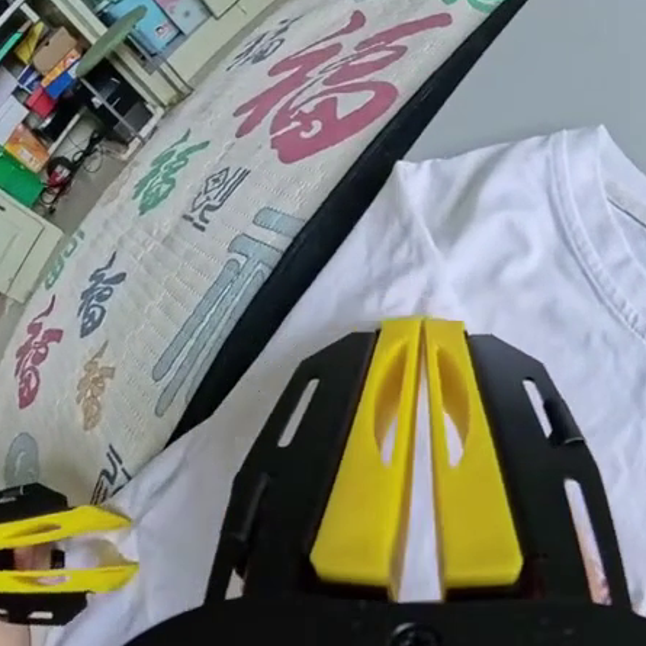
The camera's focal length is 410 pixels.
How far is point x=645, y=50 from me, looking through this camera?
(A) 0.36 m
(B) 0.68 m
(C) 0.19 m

(C)

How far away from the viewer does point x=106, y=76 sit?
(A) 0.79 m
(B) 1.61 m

(B)

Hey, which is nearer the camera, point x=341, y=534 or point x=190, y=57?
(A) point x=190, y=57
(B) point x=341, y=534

(B)

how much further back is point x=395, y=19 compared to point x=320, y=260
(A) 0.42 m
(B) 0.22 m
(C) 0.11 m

(C)

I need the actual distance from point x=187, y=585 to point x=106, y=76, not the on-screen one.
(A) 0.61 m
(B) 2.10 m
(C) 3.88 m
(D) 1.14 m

(B)

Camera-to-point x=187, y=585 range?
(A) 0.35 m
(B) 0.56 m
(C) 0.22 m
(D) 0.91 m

(C)

